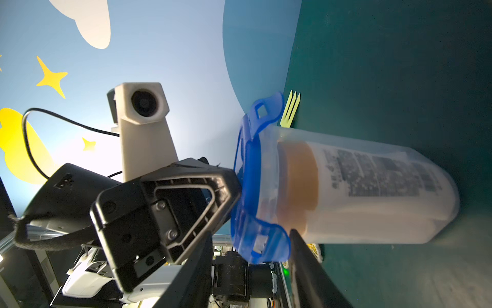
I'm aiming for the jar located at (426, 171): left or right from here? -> right
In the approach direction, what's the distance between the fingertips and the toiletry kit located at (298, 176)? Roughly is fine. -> 0.02 m
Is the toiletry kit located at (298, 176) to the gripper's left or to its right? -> right
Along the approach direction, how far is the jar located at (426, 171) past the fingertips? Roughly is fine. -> 0.03 m
